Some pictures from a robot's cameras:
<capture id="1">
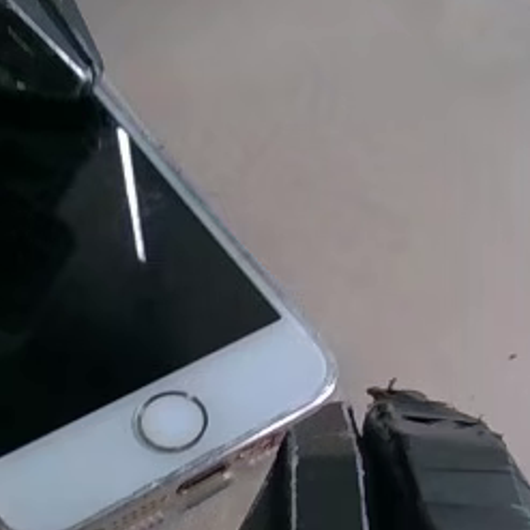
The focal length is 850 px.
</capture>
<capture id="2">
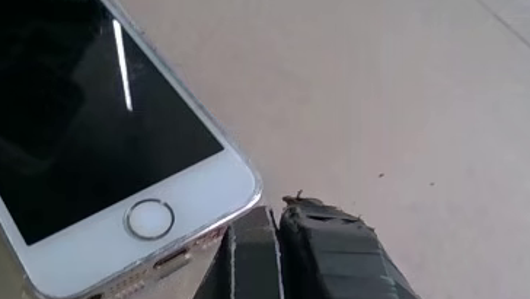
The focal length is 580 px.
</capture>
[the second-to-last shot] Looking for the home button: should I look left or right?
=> left
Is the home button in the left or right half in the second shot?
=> left
